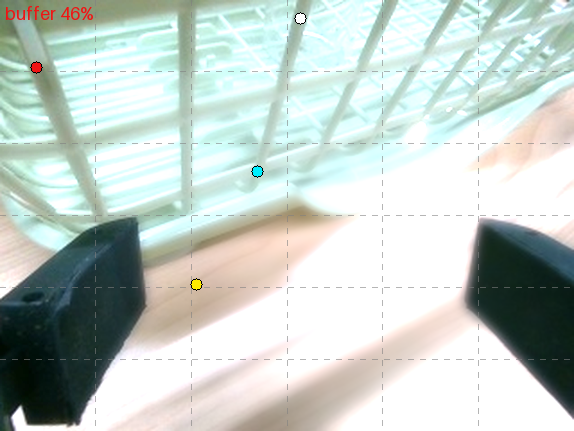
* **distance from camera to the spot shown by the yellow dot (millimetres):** 189
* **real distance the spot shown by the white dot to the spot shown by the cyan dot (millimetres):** 67
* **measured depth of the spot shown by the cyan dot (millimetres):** 154
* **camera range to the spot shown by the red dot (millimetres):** 71
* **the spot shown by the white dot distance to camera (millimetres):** 97
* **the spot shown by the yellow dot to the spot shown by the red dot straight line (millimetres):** 133
